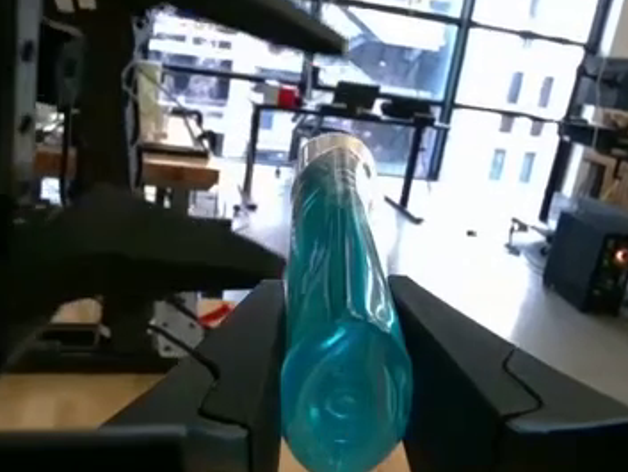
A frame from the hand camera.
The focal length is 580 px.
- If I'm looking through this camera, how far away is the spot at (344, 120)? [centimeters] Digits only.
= 407.0
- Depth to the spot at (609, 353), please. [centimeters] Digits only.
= 277.6
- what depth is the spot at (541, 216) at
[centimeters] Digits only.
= 433.7
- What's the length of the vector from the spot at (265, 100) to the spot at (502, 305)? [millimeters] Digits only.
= 1988
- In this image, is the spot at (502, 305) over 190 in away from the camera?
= no
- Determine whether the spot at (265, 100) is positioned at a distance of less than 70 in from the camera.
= no
